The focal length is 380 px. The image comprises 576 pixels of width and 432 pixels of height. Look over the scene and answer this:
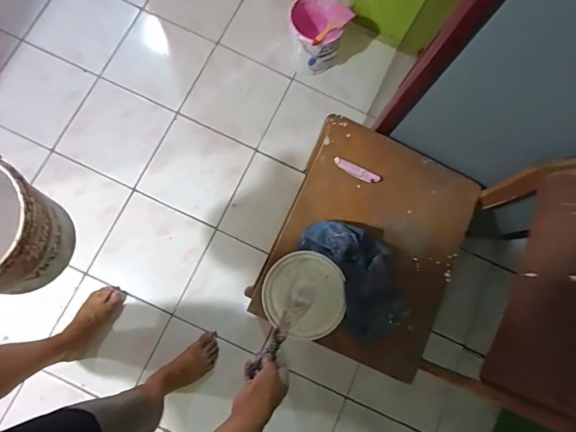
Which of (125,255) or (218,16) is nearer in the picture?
(125,255)

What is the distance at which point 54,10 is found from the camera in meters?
1.375

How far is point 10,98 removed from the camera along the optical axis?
4.352 ft

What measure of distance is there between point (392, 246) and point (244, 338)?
58.7 centimetres

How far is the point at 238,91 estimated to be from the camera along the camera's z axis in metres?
1.329

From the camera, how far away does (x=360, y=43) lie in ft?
4.829

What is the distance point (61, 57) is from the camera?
137.1cm

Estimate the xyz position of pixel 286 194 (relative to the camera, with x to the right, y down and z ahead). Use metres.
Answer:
(-0.006, -0.070, 1.237)

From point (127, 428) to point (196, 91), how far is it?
1062 millimetres

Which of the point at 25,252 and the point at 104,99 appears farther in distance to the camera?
the point at 104,99

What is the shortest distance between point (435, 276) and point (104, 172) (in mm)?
1080

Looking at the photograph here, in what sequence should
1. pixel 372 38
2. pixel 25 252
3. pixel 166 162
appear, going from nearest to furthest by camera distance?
pixel 25 252
pixel 166 162
pixel 372 38

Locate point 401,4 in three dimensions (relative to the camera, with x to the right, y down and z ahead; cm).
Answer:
(38.4, -71.5, 128.1)

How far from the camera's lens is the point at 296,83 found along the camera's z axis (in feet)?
4.565

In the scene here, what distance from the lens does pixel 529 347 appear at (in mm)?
661

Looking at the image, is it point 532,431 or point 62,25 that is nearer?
point 532,431

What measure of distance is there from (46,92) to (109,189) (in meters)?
0.434

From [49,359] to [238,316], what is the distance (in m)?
0.521

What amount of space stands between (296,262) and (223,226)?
50.5 centimetres

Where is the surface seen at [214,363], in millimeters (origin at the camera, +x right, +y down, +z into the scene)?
(-227, 456, 1170)

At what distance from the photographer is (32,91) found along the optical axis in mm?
1328

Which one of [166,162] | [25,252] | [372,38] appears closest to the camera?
[25,252]

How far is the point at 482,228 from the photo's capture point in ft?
4.161
